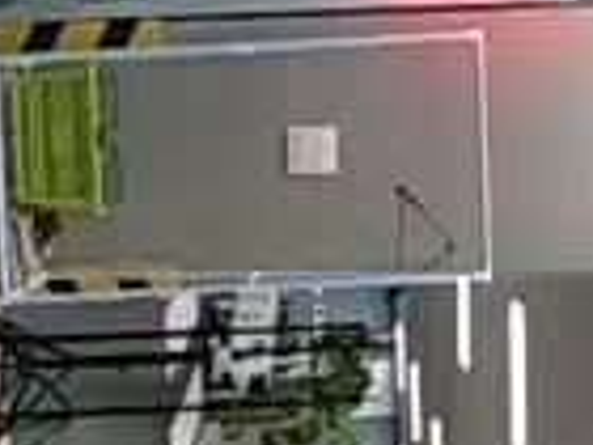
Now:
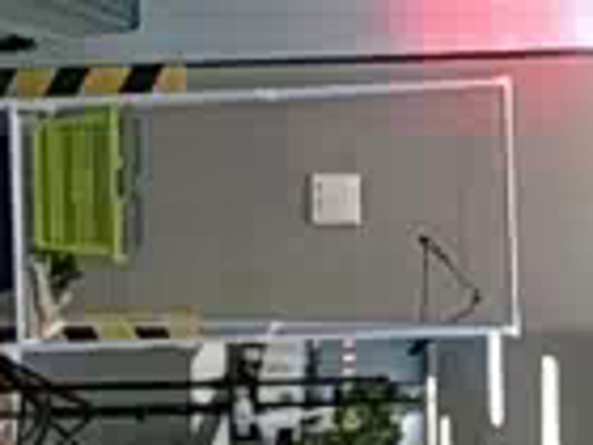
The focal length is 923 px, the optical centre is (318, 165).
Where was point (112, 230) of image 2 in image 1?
[93, 184]
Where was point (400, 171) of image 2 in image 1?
[375, 123]
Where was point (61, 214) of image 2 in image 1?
[42, 168]
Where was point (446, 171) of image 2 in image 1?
[421, 123]
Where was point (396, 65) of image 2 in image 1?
[368, 18]
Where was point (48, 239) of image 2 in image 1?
[30, 194]
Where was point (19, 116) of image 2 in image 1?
out of view
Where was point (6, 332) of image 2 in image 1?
out of view
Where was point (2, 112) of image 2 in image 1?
out of view
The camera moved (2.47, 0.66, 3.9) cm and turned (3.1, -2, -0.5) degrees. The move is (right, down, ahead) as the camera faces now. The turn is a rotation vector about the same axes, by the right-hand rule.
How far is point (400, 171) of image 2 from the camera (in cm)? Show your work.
Same point in image 1: (375, 123)
Lens distortion: small
With the camera's turn undone = (375, 123) rotated by (-3.1, 2, 0.5) degrees = (408, 174)
Shift in x = 408 − 400 = 8 px, too small to triangulate
Depth ≈ 233.6 cm
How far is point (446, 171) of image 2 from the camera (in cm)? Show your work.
Same point in image 1: (421, 123)
Lens distortion: small
With the camera's turn undone = (421, 123) rotated by (-3.1, 2, 0.5) degrees = (454, 174)
Shift in x = 454 − 446 = 8 px, too small to triangulate
Depth ≈ 233.0 cm
